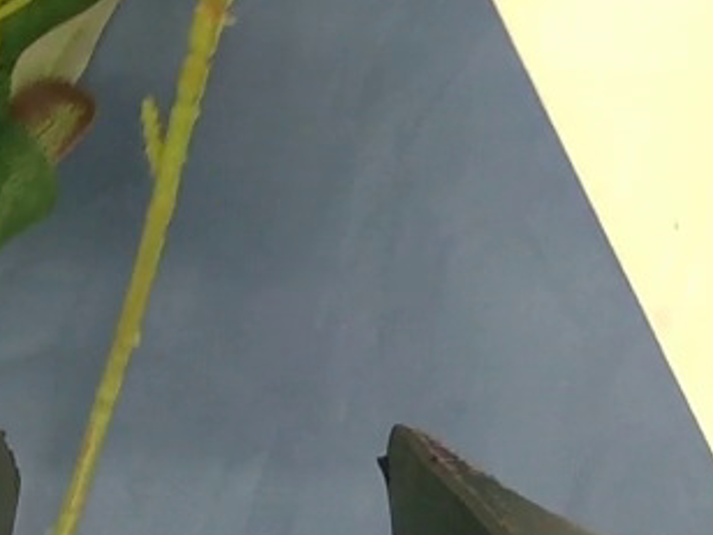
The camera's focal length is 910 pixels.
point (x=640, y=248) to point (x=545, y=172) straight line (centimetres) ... 3.1
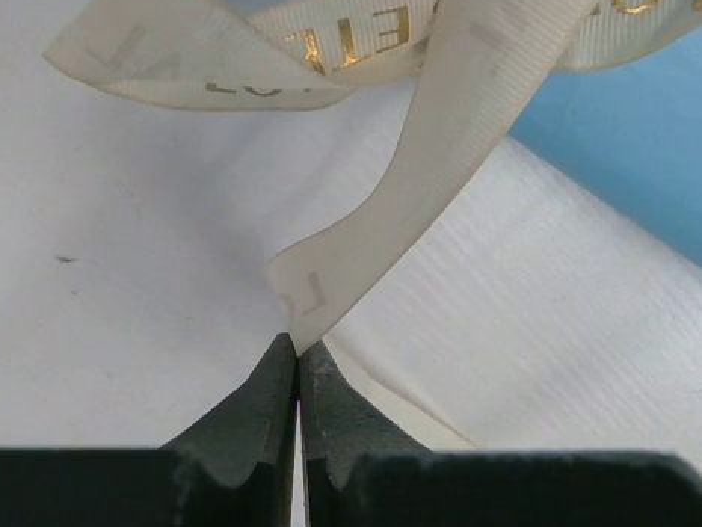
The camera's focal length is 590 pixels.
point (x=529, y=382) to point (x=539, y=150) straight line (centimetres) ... 10.7
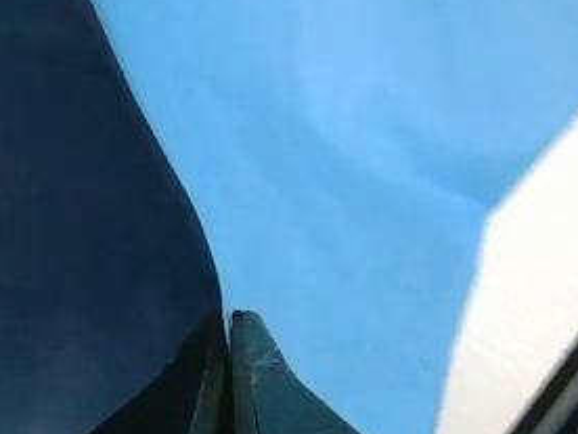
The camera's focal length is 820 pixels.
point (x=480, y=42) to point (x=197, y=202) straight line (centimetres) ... 11.5
